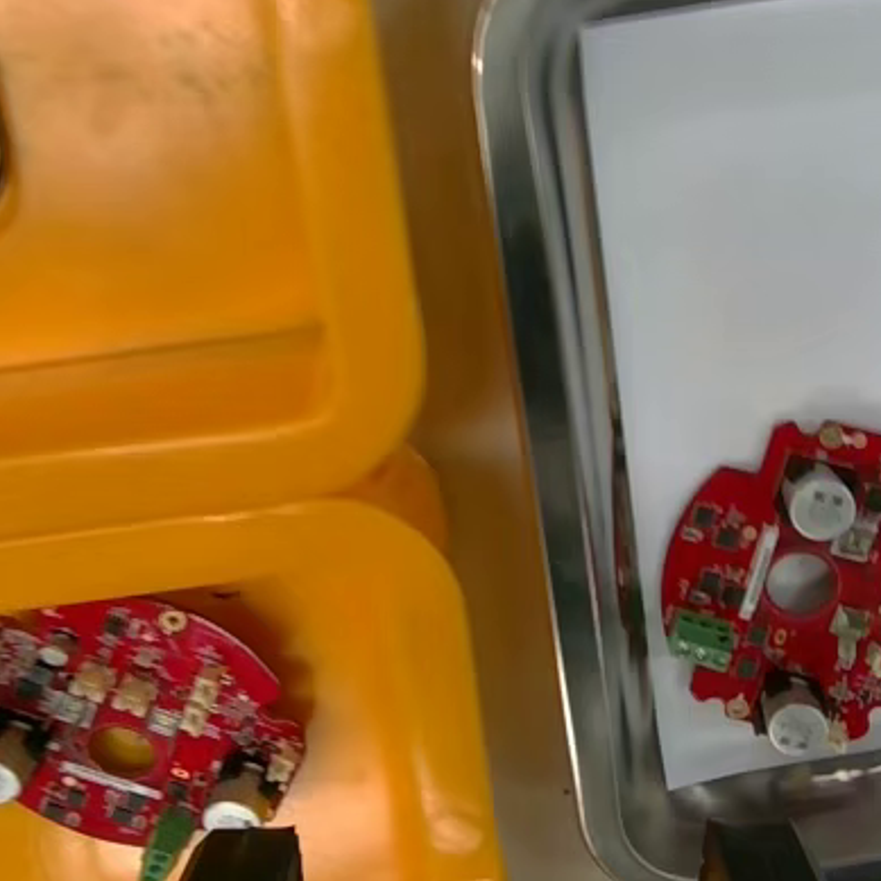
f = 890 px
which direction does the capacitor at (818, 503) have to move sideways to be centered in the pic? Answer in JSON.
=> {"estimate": "left"}
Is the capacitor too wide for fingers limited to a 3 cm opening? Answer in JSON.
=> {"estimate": false}
